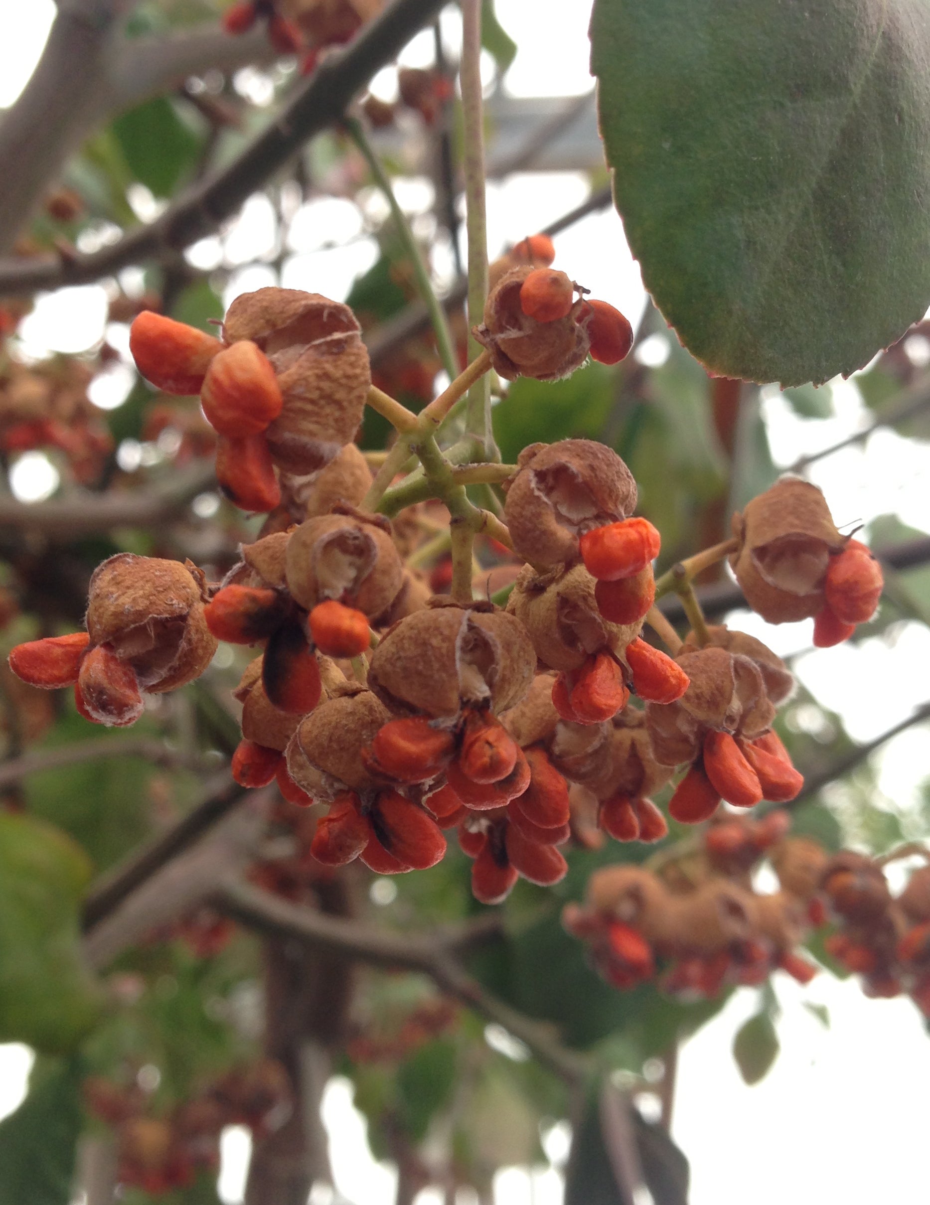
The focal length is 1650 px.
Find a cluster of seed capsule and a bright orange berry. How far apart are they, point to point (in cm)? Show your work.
Cluster of seed capsule: at (439, 658), depth ≈ 9.6 cm
Bright orange berry: at (241, 390), depth ≈ 9.3 cm
Difference in the image plane ≈ 1.9 cm
Depth difference = 9.6 − 9.3 = 0.3 cm
Straight-line distance = √(difference in the image plane² + depth difference²) = √(1.9² + 0.3²) = 1.9 cm
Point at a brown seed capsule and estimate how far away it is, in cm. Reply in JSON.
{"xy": [307, 370], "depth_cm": 9.6}
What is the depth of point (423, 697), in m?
0.096
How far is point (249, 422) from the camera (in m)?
0.094
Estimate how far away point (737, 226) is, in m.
0.100
